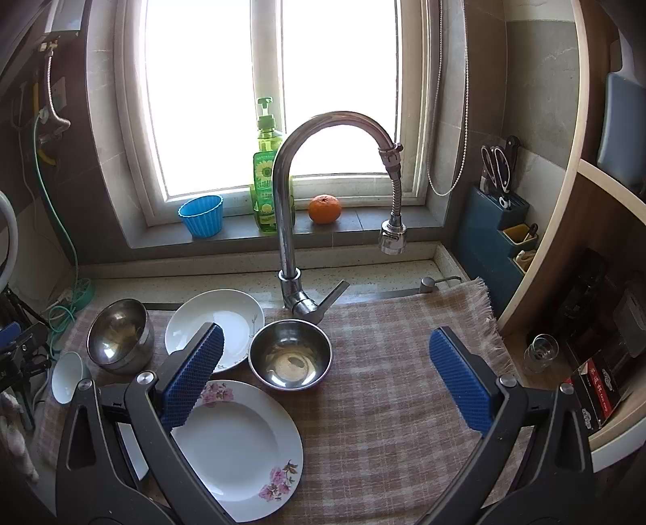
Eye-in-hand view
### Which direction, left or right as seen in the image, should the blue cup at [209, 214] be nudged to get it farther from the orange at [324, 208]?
left

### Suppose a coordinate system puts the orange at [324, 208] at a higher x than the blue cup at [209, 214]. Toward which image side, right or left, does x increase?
right

